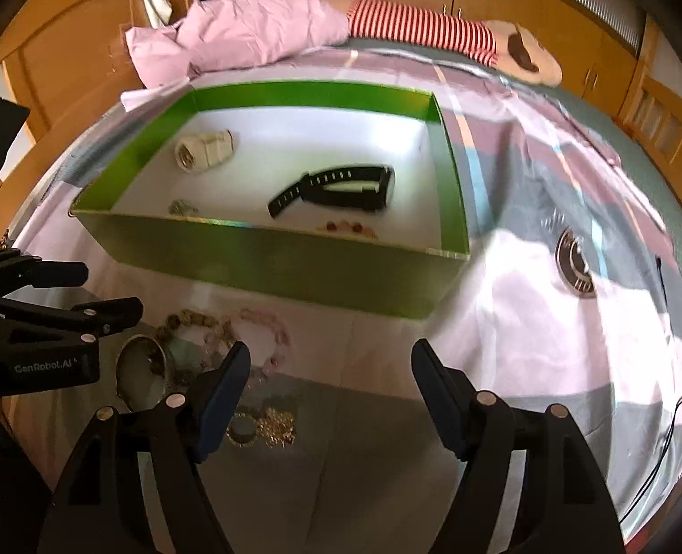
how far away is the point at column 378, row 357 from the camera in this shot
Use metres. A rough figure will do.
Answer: 0.16 metres.
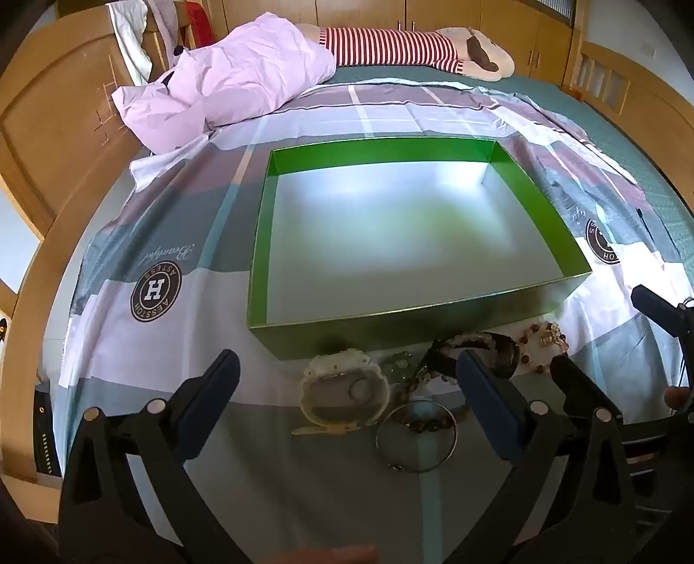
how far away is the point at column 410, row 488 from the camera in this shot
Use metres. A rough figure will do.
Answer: 0.15 metres.
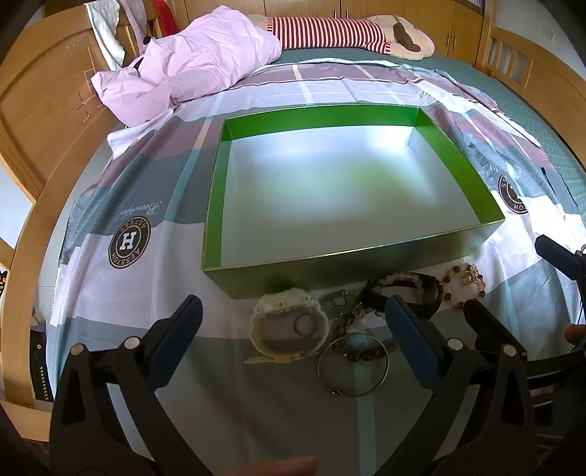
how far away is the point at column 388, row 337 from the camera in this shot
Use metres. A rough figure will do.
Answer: 0.17 metres.
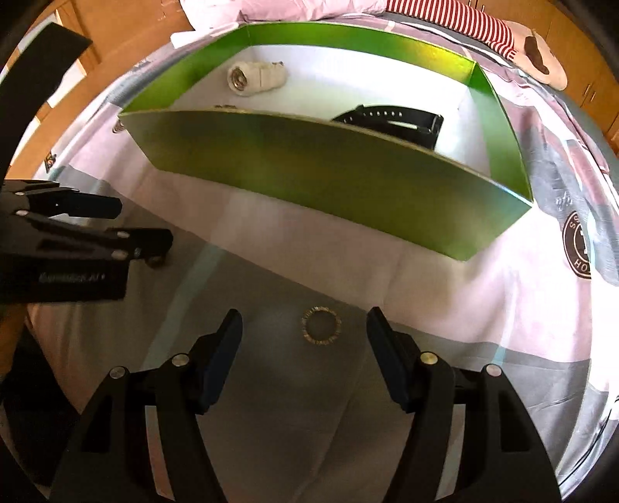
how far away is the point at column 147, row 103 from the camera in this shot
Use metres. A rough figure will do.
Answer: 0.14 metres.
